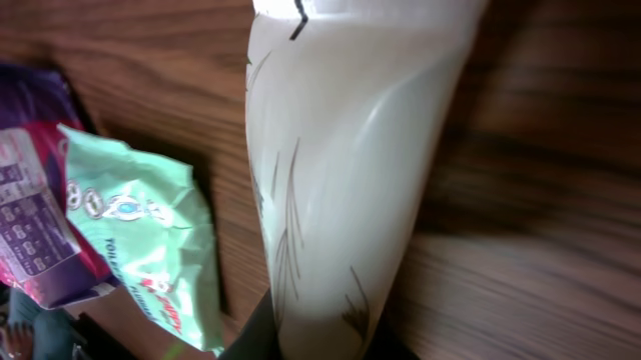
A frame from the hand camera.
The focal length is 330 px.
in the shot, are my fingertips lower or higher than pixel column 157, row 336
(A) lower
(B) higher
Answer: (B)
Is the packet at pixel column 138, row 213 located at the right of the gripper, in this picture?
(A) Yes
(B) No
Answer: (B)
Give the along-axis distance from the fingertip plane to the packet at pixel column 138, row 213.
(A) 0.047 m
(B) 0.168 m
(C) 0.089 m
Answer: (A)
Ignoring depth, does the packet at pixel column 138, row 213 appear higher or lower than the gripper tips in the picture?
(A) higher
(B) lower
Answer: (A)
